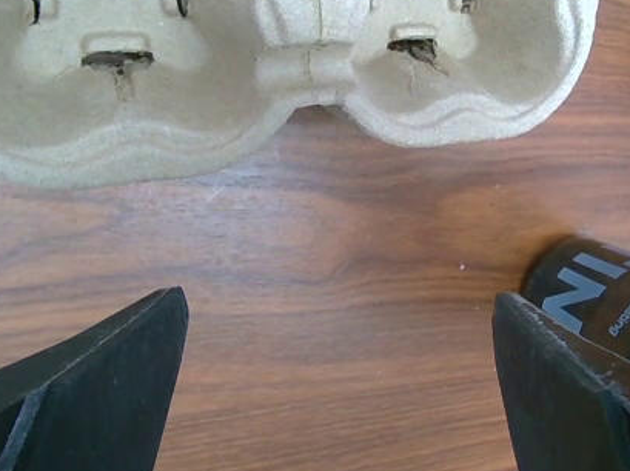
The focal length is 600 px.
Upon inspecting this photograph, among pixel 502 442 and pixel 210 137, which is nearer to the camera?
pixel 210 137

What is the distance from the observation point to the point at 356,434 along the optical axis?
336mm

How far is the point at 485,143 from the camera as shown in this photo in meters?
0.294

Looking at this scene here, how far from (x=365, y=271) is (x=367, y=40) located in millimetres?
119

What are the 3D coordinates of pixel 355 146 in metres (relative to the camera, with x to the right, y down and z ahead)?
(0.018, -0.040, 0.271)

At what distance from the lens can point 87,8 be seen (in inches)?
7.44

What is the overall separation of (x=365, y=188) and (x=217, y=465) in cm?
15.8

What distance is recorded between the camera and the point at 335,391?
0.319 m

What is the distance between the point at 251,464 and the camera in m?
0.318

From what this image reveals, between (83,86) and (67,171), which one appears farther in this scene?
(83,86)

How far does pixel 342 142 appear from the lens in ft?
0.882

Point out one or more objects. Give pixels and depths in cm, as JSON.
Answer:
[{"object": "empty carrier", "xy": [307, 14], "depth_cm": 16.9}]

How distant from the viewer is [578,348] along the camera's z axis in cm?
10.1

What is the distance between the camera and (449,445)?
1.198 feet

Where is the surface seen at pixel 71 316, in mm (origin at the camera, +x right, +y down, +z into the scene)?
(-99, 33, 258)

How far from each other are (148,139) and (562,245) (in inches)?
9.51

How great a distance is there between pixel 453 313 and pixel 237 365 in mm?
119

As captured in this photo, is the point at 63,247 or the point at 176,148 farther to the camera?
the point at 63,247
